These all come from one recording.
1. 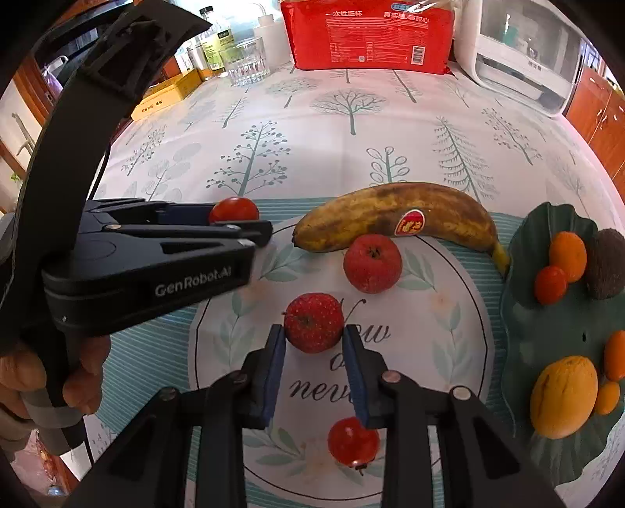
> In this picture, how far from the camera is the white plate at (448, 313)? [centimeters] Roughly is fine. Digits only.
13
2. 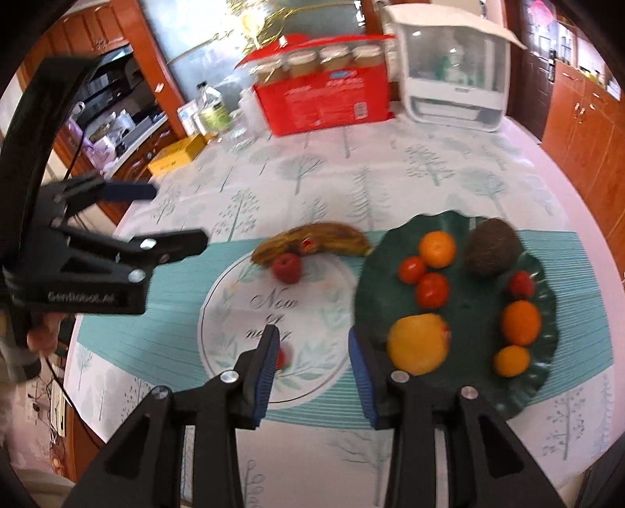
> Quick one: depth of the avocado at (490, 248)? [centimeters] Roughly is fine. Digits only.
19
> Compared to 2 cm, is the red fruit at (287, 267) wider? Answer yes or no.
yes
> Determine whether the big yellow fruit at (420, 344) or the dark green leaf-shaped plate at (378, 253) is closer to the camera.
big yellow fruit
